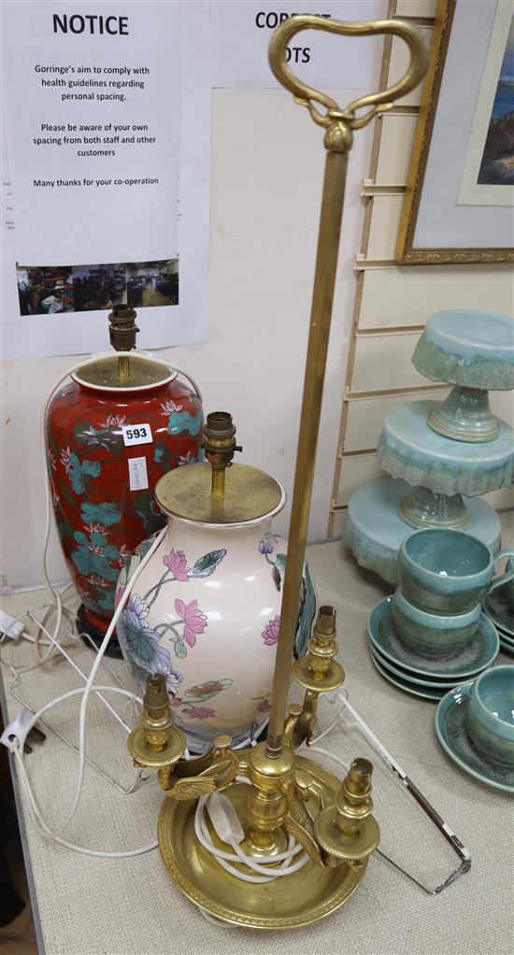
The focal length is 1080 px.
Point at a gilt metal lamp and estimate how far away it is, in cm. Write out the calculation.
Location: (275, 763)
Edges: (249, 923), (349, 28)
Apparent size = sqrt((349 - 249)^2 + (923 - 28)^2) = 901 px
Real size ≈ 77.6 cm
Depth = focal length * real size / apparent size = 1080 * 77.6 / 901 = 93.0 cm
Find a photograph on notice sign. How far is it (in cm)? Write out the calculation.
Location: (96, 286)
Edges: (18, 292), (177, 282)
Apparent size = sqrt((177 - 18)^2 + (292 - 282)^2) = 159 px
Real size ≈ 17.5 cm
Depth = focal length * real size / apparent size = 1080 * 17.5 / 159 = 118.9 cm
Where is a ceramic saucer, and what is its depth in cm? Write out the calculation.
Location: (427, 664)
Edges: (369, 634), (493, 660)
Apparent size = sqrt((493 - 369)^2 + (660 - 634)^2) = 127 px
Real size ≈ 14.3 cm
Depth = focal length * real size / apparent size = 1080 * 14.3 / 127 = 121.6 cm
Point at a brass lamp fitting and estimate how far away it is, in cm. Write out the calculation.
Location: (314, 679)
Edges: (295, 748), (332, 606)
Apparent size = sqrt((332 - 295)^2 + (748 - 606)^2) = 147 px
Real size ≈ 13.1 cm
Depth = focal length * real size / apparent size = 1080 * 13.1 / 147 = 96.2 cm
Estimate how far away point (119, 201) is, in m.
1.163
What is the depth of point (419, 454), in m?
1.222
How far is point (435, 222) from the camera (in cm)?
128.2
